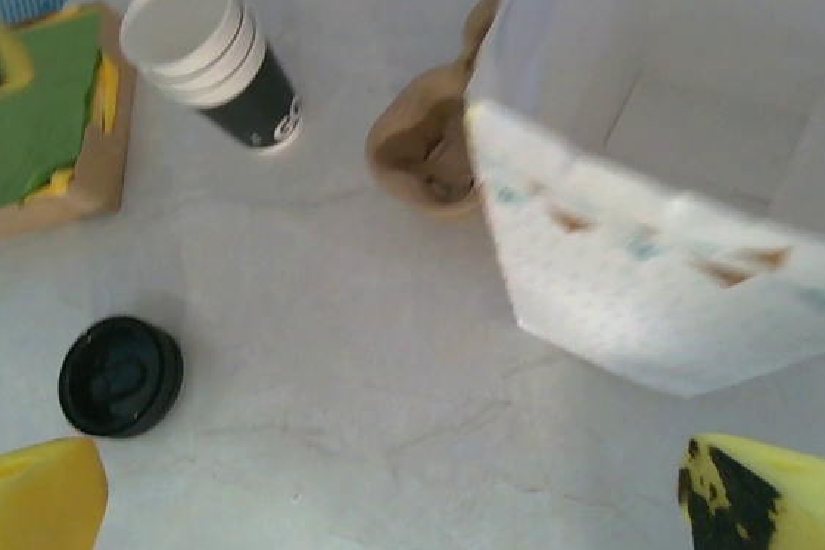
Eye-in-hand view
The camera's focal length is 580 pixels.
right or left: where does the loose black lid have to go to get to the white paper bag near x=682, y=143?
right
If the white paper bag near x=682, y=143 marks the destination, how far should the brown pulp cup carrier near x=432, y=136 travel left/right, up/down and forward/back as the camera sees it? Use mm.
171 right, 12 down and 40 back
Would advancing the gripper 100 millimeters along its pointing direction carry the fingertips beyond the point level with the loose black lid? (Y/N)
N
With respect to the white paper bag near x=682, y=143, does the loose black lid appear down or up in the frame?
down
